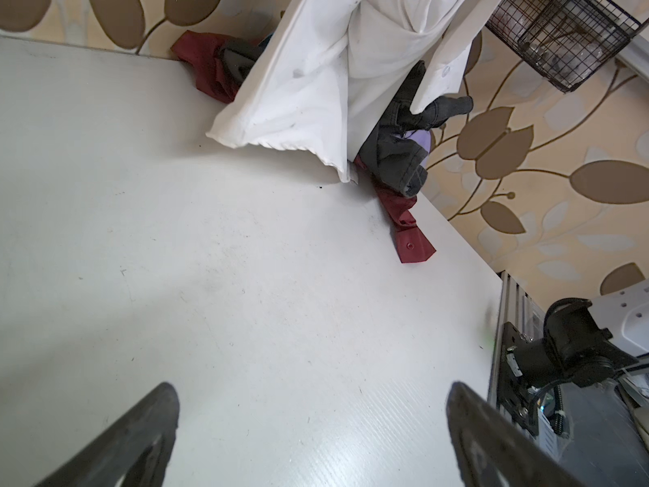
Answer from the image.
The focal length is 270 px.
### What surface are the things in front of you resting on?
They are resting on a smooth white tabletop.

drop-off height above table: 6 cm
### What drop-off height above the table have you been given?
The drop-off height above the table is 6 cm.

### How far is point column 409, row 85 located from the dark grey garment near column 397, row 155? (Unit: m)
0.095

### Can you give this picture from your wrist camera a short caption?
Pile of clothes at a table's edge

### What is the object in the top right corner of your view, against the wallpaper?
A black wire basket

### 0.2 m — is the dark grey garment near column 397, row 155 closer than that to the camera? Return a boolean.
false

